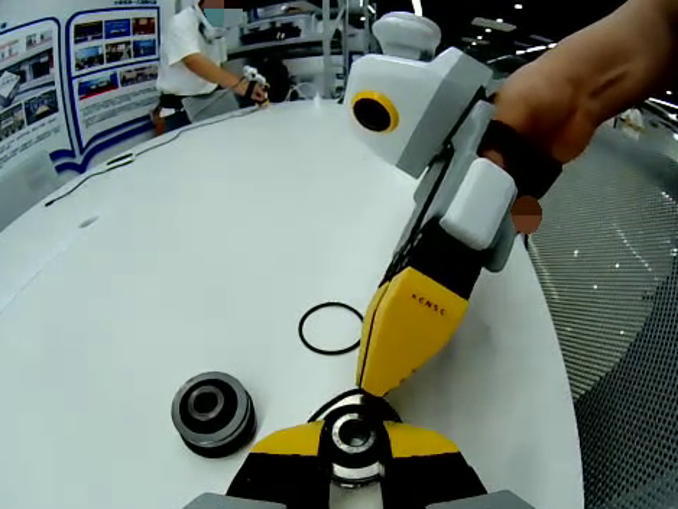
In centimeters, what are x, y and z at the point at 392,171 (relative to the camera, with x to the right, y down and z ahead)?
(7.9, -12.5, 44.4)

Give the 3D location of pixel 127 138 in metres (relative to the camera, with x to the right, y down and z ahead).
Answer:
(-1.673, -0.966, 1.892)

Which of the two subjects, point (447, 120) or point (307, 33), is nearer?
point (447, 120)

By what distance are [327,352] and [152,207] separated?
359mm

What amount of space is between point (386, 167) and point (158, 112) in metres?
2.471

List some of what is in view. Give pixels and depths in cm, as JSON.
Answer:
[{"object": "held wheel", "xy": [354, 440], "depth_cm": 11.6}]

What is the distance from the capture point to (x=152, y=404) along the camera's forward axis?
0.139 meters

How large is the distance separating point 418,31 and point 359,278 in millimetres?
175

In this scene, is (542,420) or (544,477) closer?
(544,477)

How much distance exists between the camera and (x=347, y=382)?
156 millimetres

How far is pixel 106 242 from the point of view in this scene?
1.008 ft

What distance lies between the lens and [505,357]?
16.2 cm

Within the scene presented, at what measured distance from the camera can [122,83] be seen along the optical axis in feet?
5.401

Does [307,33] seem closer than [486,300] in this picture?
No

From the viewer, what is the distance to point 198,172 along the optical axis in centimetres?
49.8

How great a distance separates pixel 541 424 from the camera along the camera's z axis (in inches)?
4.73

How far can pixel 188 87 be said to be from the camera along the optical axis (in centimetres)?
119.4

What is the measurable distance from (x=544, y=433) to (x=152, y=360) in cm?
24.1
